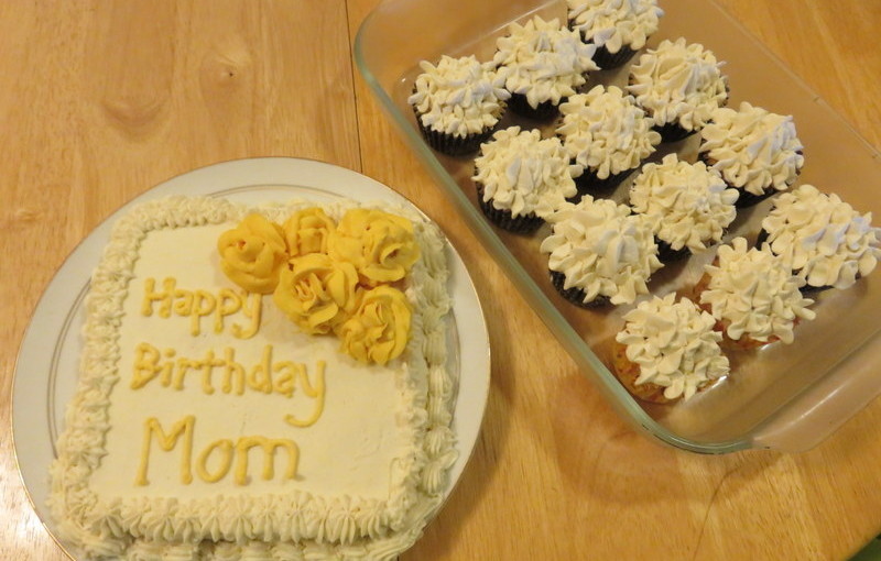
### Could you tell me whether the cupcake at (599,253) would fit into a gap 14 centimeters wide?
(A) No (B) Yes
(B) Yes

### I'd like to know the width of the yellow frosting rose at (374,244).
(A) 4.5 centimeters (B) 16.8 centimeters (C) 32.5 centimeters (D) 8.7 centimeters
(A) 4.5 centimeters

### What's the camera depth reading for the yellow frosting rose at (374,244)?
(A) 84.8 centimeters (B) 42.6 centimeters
(B) 42.6 centimeters

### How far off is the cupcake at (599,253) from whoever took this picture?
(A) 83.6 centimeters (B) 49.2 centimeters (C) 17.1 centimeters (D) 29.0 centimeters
(B) 49.2 centimeters

